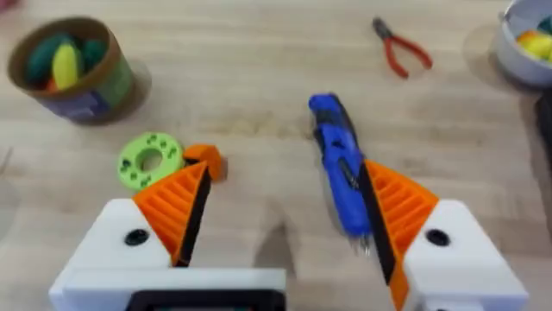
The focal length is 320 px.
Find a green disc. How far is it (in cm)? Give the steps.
Location: (152, 145)
Endpoints: (118, 174), (178, 143)
Apparent span = sqrt((178 - 118)**2 + (174 - 143)**2) = 68 px
Physical span ~ 8.7 cm
Distance = focal length * physical span / apparent span = 320 * 8.7 / 68 = 40.9 cm
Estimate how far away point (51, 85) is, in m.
0.448
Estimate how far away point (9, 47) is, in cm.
57.1
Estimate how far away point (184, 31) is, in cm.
56.6
